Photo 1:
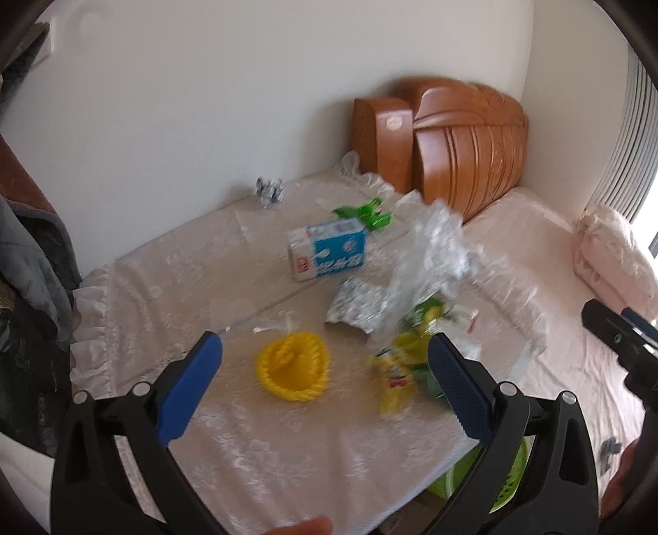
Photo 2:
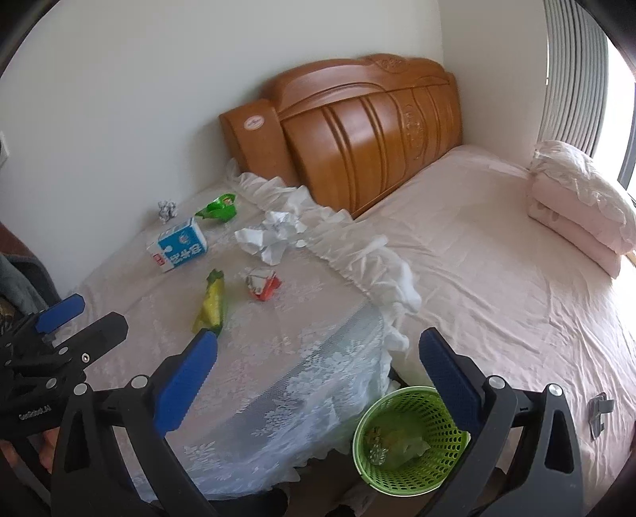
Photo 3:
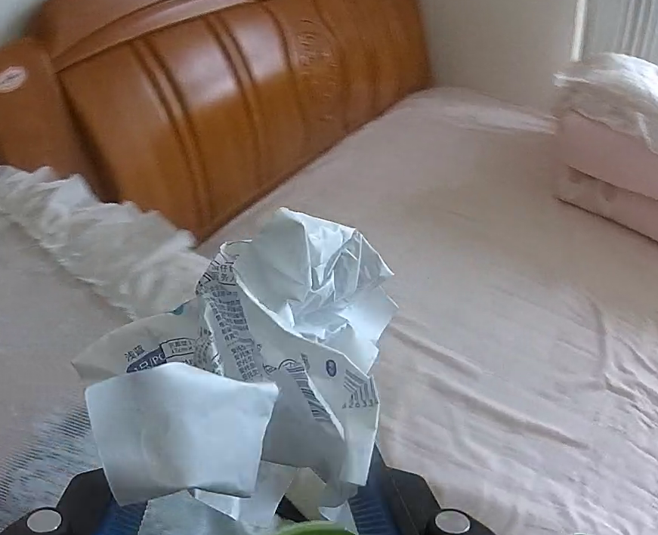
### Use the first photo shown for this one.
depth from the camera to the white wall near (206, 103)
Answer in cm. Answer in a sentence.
Seen from the camera, the white wall near (206, 103) lies at a depth of 35.9 centimeters.

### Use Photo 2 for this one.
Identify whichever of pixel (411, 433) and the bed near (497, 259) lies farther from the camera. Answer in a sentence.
From the camera's viewpoint, the farther of pixel (411, 433) and the bed near (497, 259) is the bed near (497, 259).

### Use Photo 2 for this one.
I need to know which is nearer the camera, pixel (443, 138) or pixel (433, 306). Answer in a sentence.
Of pixel (443, 138) and pixel (433, 306), the lower depth value goes to pixel (433, 306).

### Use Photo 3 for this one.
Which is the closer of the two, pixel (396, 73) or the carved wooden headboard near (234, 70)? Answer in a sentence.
Of pixel (396, 73) and the carved wooden headboard near (234, 70), the shallower in depth is the carved wooden headboard near (234, 70).

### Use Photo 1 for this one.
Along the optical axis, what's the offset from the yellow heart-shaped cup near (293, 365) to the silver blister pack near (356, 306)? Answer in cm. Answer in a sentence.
From the viewpoint, the silver blister pack near (356, 306) is farther than the yellow heart-shaped cup near (293, 365) by approximately 4.7 centimeters.

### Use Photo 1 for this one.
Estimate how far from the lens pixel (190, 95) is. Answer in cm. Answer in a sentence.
The camera sees pixel (190, 95) at a depth of 33.0 centimeters.

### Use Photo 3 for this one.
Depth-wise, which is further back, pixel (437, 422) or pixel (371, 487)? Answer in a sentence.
Measured from the camera, the farther of pixel (437, 422) and pixel (371, 487) is pixel (437, 422).

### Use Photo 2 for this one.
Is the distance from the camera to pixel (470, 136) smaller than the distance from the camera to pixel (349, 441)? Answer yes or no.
No.

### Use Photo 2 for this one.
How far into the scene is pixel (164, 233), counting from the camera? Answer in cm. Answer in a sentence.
Relative to the camera, pixel (164, 233) sits at a depth of 39.8 centimeters.

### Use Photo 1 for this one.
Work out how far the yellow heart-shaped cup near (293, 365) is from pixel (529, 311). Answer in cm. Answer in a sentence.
The direct distance between the yellow heart-shaped cup near (293, 365) and pixel (529, 311) works out to 37.9 centimeters.

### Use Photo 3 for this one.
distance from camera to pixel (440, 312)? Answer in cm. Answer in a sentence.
The z-distance from the camera to pixel (440, 312) is 79.0 centimeters.

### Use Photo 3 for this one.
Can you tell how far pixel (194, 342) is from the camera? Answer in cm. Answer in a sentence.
As far as I can tell, pixel (194, 342) is 11.4 centimeters from the camera.

